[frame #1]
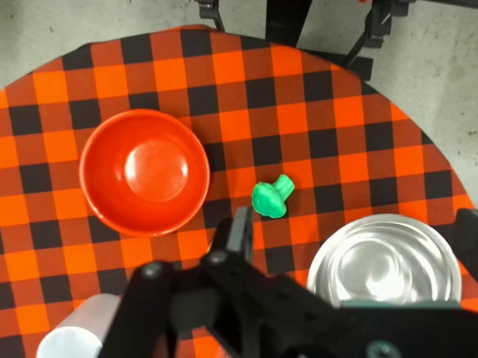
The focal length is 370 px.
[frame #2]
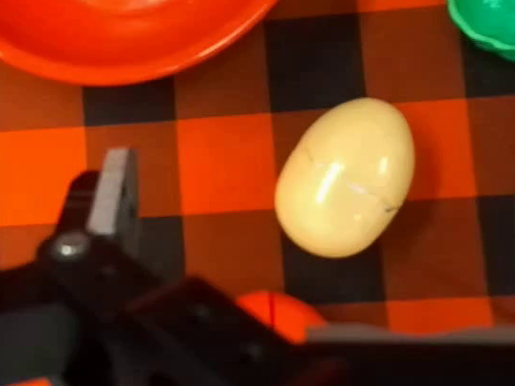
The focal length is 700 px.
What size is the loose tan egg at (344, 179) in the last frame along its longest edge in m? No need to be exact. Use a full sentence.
The span of the loose tan egg at (344, 179) in the last frame along its longest direction is 0.06 m.

